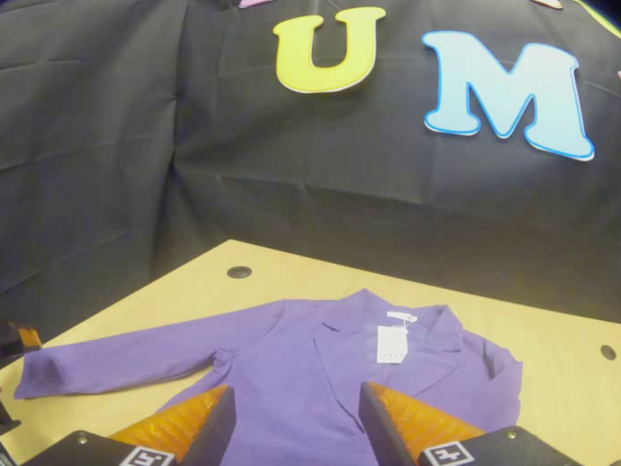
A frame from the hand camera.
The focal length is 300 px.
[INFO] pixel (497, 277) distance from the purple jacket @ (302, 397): 47.6 centimetres.
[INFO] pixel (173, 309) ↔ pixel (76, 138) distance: 72.4 centimetres.
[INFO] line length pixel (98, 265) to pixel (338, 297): 82.5 centimetres.
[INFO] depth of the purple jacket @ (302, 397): 28.5 centimetres.
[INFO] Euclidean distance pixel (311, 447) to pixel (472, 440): 22.1 centimetres.
